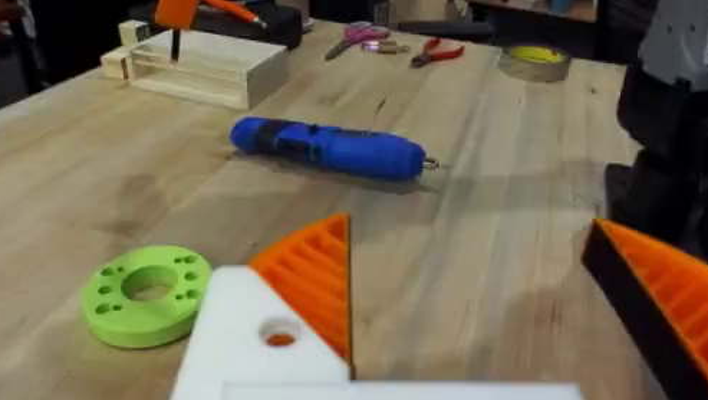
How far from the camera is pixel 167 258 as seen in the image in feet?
1.28

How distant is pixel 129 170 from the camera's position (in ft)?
1.74

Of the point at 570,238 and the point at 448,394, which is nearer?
the point at 448,394

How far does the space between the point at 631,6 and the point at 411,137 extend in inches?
44.44

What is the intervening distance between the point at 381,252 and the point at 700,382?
0.31m

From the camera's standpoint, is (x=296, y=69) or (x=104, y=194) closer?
(x=104, y=194)

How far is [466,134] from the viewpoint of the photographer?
0.63m

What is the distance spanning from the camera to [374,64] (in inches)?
32.64

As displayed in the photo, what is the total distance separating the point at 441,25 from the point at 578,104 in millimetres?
627

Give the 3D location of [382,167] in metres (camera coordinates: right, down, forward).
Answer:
(0.028, -0.032, 0.513)

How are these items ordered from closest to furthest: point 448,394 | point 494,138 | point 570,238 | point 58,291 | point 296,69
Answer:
point 448,394, point 58,291, point 570,238, point 494,138, point 296,69

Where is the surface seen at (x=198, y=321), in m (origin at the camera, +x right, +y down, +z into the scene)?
(-0.039, 0.031, 0.133)

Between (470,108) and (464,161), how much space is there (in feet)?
0.49

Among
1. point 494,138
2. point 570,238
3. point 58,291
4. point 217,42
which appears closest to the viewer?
point 58,291

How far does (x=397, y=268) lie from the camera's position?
1.400ft

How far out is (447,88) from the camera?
0.76 metres

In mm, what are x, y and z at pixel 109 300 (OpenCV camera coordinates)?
(-165, 67, 352)

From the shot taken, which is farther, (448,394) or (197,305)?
(197,305)

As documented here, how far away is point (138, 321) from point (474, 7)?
1945 millimetres

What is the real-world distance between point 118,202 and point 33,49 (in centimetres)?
211.2

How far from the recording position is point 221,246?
1.437 ft

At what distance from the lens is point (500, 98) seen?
0.73m

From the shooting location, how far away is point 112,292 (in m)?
0.36
